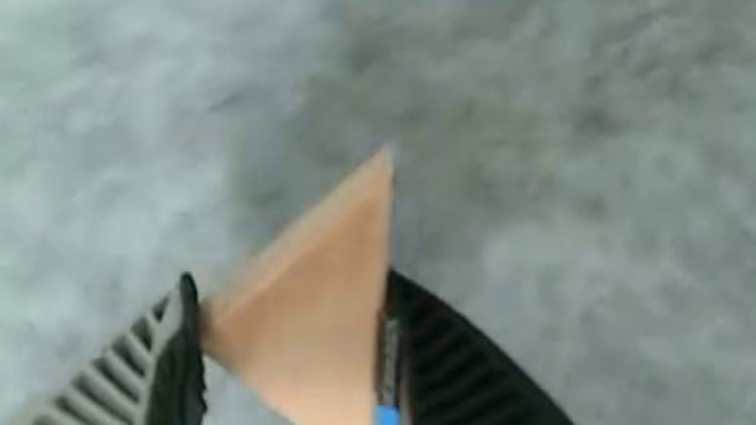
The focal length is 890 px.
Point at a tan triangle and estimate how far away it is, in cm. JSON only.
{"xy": [292, 327], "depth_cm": 12.1}
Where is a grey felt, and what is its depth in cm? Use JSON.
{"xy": [60, 4], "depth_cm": 12.8}
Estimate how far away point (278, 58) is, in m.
0.130
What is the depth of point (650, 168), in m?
0.137
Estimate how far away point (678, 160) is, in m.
0.136
